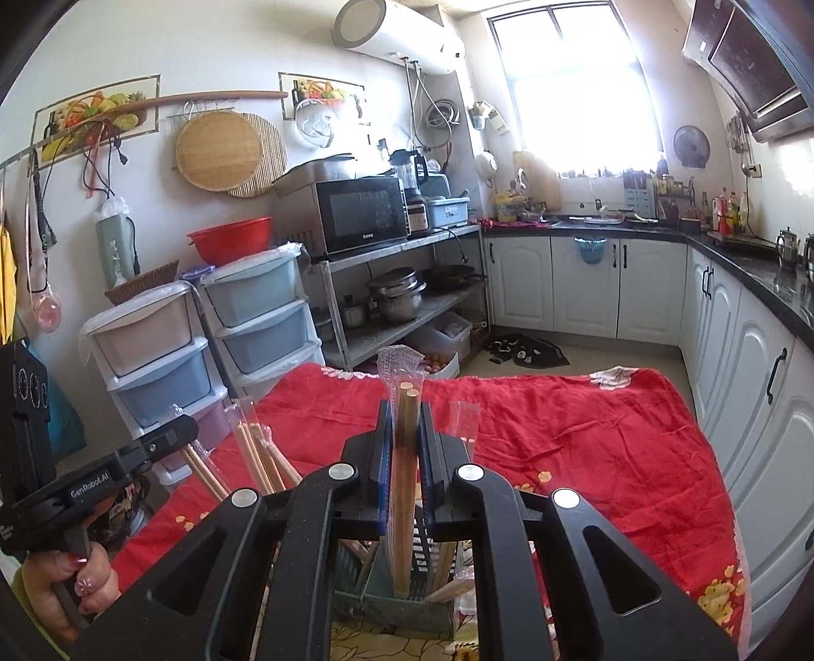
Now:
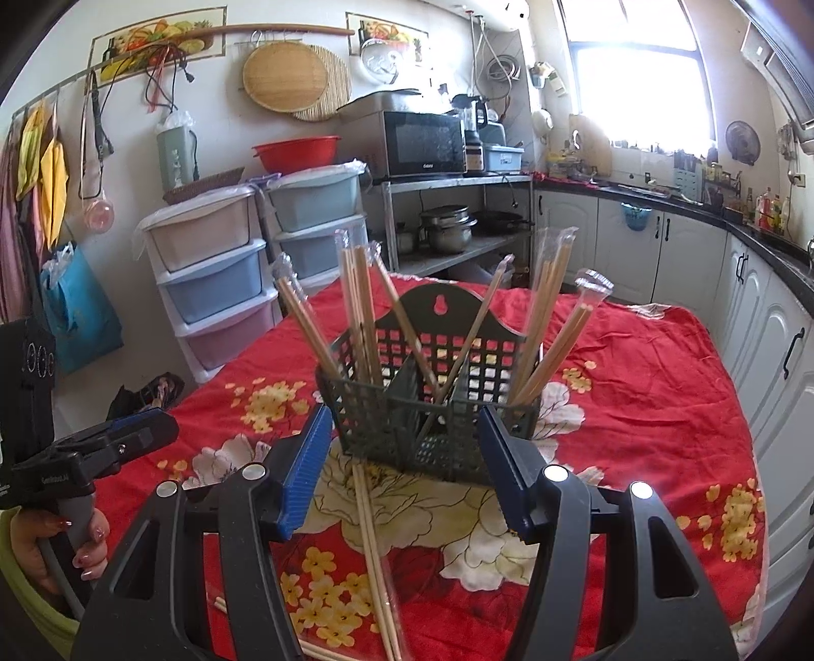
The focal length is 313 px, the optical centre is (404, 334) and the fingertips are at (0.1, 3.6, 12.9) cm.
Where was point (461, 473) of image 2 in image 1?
[399, 626]
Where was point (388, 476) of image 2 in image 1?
[332, 628]
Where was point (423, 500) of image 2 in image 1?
[364, 651]
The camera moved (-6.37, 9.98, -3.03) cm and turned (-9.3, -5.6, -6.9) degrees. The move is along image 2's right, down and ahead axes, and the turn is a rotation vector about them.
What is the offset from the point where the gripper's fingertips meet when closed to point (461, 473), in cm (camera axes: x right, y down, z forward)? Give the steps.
Match in image 1: (399, 626)
Lens distortion: too large to triangulate
Estimated depth ≈ 25.4 cm
Right of the camera ≈ 5.1 cm
Down from the camera ≈ 12.3 cm
From the fingertips = (right, down, depth) - fingertips = (5.1, 12.3, 25.4) - (0.1, 3.6, 12.9) = (5.0, 8.7, 12.5) cm
Between the fingers? no
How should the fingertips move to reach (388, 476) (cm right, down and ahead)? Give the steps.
Match in image 1: (332, 628)
Lens distortion: too large to triangulate
Estimated depth ≈ 26.5 cm
Right of the camera ≈ -1.4 cm
Down from the camera ≈ 12.9 cm
From the fingertips = (right, down, depth) - fingertips = (-1.4, 12.9, 26.5) - (0.1, 3.6, 12.9) = (-1.5, 9.3, 13.6) cm
Between the fingers? no
